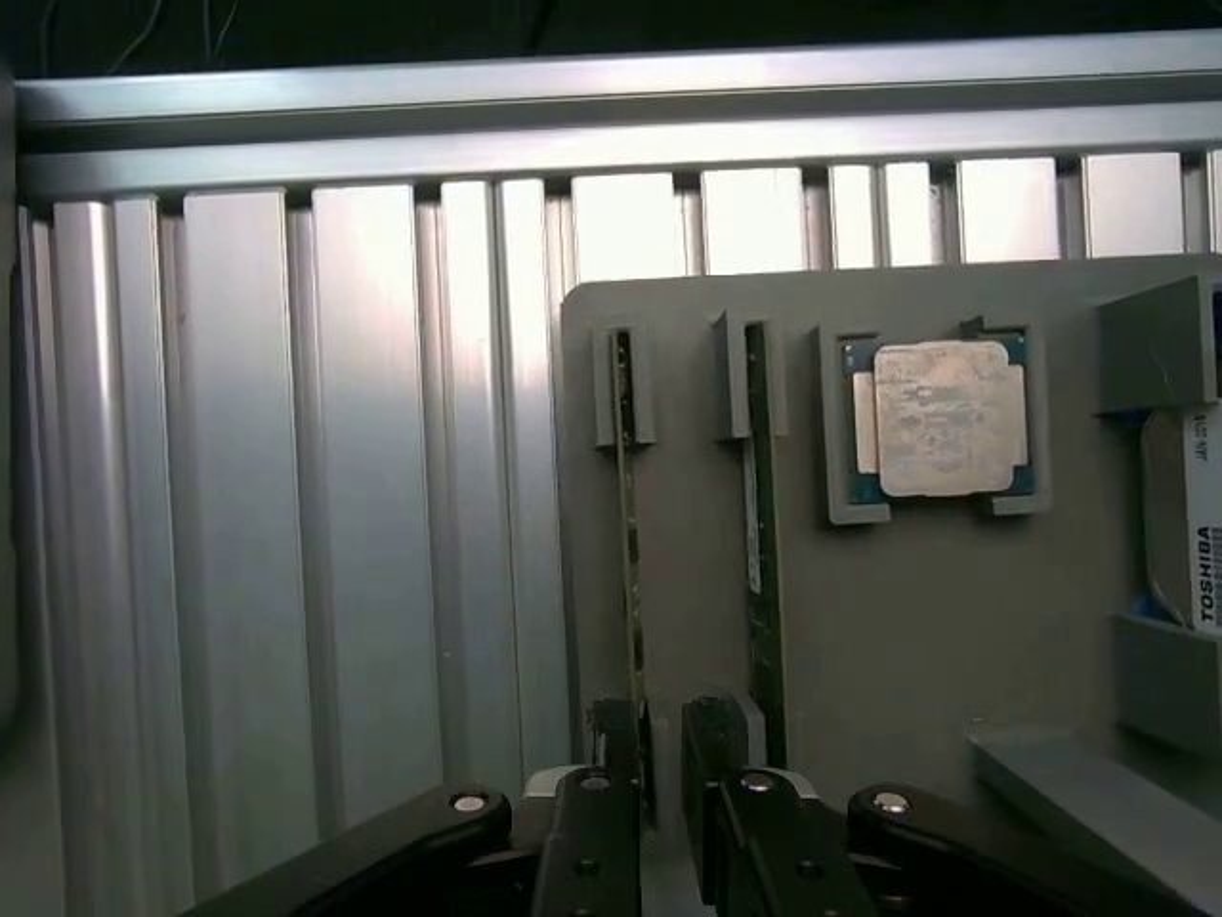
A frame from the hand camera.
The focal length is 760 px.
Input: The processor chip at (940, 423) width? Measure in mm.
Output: 43
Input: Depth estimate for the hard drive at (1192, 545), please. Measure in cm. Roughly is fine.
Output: 20
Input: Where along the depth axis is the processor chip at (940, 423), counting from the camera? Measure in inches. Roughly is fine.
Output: 8
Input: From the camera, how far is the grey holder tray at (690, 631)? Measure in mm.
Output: 223
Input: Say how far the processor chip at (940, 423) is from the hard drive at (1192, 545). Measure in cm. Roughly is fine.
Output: 7
